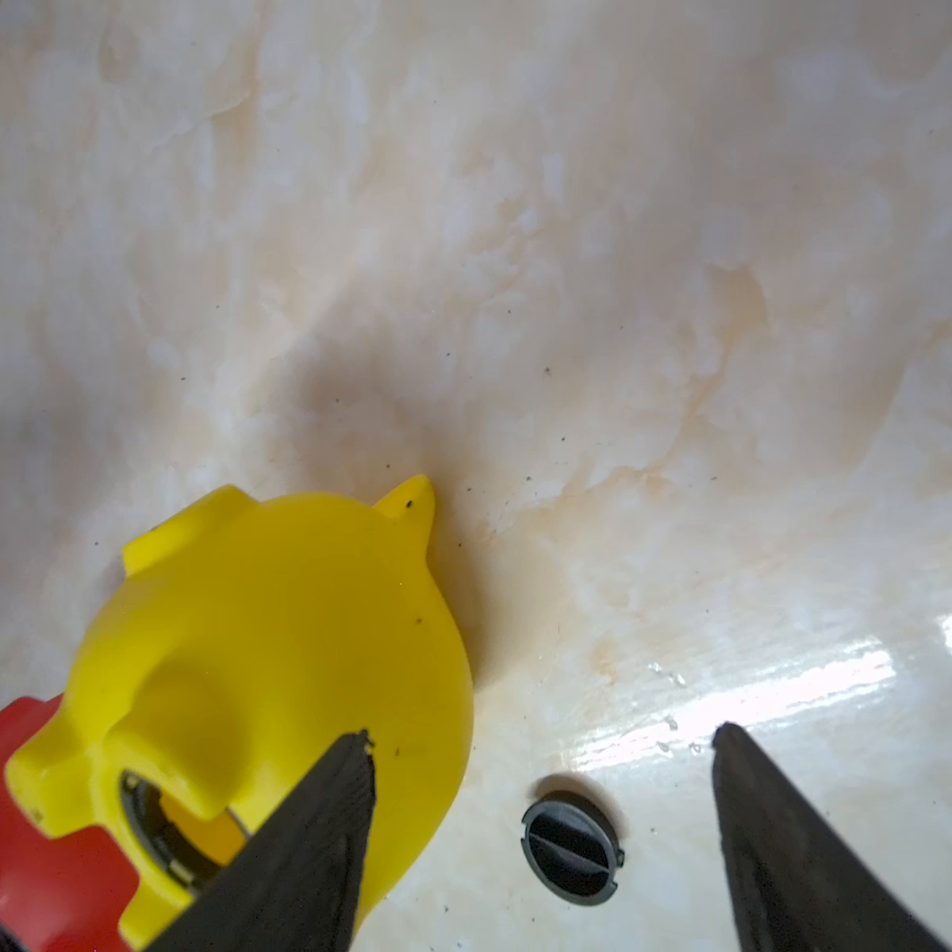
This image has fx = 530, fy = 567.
Question: I'm trying to aim at the loose black plug — tell me the sideways and up/down shift. (in inches)
Answer: Right by 0.4 inches, then down by 4.6 inches.

